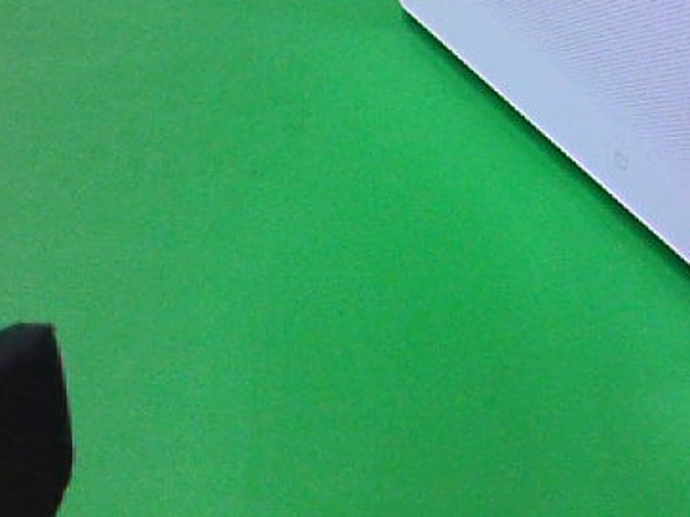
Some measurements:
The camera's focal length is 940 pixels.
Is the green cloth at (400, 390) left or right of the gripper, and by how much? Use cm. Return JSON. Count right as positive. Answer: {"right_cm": -1.5}
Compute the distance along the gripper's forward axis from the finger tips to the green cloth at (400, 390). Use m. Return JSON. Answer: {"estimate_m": 0.212}
